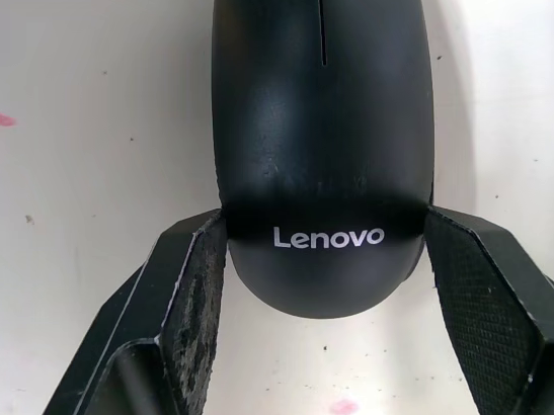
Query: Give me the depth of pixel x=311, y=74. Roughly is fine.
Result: approximately 9 centimeters
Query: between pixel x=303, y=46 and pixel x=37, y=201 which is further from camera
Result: pixel x=37, y=201
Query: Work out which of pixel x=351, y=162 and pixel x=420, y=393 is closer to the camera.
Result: pixel x=351, y=162
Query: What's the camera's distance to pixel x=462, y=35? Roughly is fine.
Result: approximately 12 centimeters
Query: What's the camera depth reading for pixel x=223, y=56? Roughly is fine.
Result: approximately 10 centimeters
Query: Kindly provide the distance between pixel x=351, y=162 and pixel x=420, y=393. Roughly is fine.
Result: approximately 9 centimeters
